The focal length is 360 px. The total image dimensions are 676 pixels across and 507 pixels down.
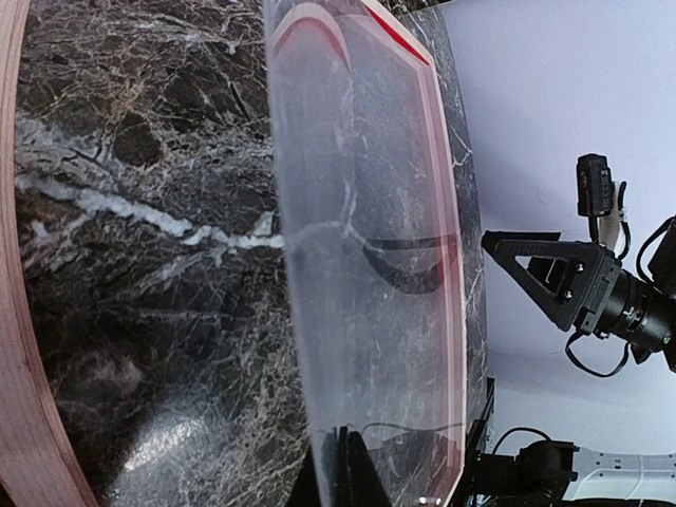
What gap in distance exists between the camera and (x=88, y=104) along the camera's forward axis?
0.262 ft

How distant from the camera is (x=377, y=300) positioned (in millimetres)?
192

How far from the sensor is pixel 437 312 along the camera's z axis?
0.918ft

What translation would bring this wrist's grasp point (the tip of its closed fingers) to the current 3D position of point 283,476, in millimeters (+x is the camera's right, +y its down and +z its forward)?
(-22, 43, 45)

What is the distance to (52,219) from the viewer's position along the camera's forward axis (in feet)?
0.239

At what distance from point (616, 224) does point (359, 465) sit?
11.54 inches

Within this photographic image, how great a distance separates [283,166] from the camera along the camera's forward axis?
134mm

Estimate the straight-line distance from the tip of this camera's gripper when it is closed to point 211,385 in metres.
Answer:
0.048

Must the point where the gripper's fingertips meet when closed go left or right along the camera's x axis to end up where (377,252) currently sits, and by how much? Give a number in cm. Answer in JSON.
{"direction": "right", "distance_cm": 2.4}

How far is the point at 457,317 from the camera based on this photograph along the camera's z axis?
1.081 ft

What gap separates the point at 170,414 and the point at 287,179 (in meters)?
0.093

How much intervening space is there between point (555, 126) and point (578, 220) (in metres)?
0.157

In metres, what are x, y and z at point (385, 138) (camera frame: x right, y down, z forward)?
(0.034, -0.070, 0.211)

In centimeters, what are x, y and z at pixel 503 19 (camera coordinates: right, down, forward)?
(30.6, -41.3, 49.3)

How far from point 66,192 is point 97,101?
0.092ft

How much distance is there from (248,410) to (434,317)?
0.187 meters

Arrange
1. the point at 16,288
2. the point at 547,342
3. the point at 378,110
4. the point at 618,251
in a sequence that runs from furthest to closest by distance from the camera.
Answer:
1. the point at 547,342
2. the point at 618,251
3. the point at 378,110
4. the point at 16,288

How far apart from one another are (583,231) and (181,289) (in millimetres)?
599

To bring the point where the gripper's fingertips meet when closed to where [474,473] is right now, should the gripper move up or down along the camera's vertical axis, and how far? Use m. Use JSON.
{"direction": "down", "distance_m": 0.246}

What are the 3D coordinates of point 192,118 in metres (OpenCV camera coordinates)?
(-0.046, -0.046, 0.111)

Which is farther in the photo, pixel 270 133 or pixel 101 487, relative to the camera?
pixel 270 133

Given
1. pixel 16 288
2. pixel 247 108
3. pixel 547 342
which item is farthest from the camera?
pixel 547 342

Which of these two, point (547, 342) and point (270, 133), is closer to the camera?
point (270, 133)

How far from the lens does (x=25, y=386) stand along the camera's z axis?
63 mm

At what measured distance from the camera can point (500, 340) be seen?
23.43 inches

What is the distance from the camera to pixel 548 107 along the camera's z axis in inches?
19.10

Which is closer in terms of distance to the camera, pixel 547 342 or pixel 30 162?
pixel 30 162
